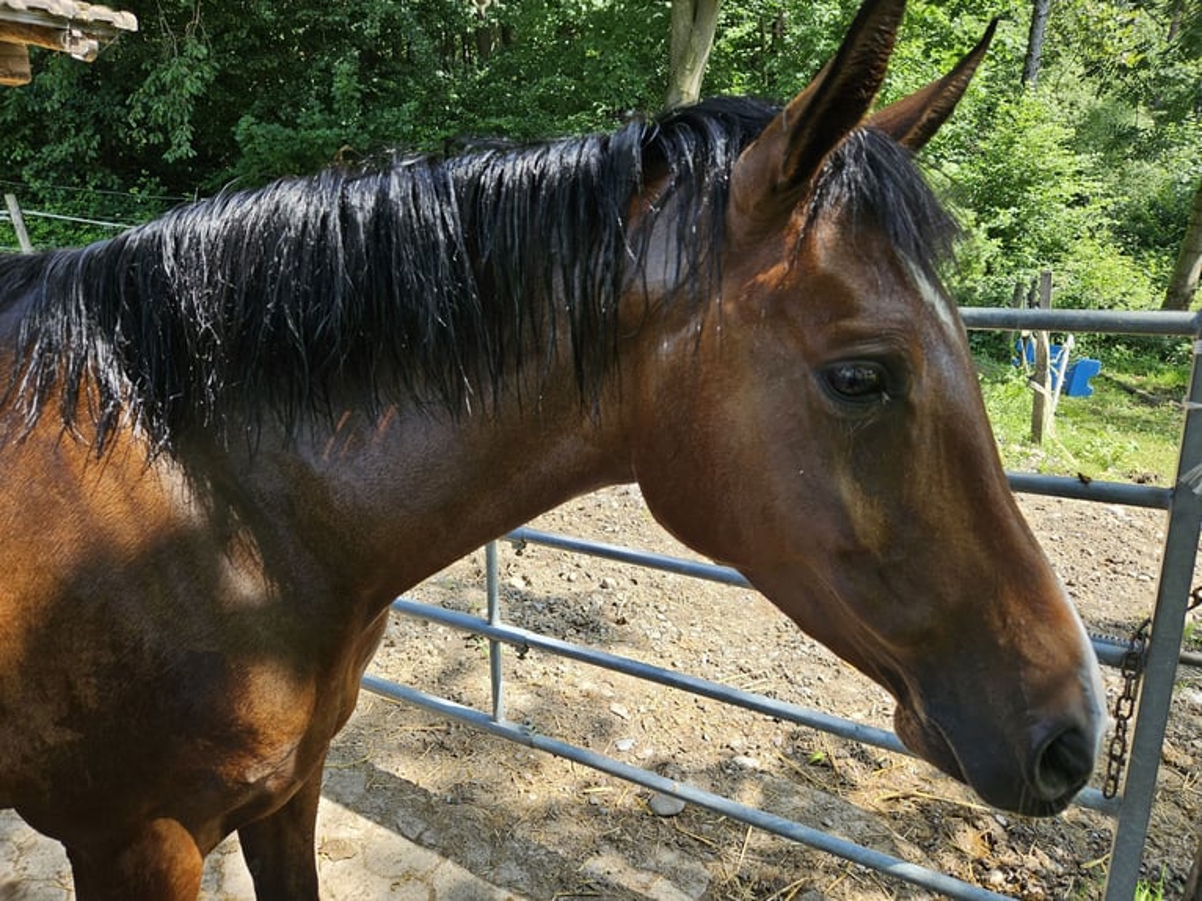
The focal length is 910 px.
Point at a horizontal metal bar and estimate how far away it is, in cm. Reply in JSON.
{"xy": [694, 686], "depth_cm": 140.2}
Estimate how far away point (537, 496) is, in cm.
89.9
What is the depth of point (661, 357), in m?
0.816
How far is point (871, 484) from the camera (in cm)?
77.2
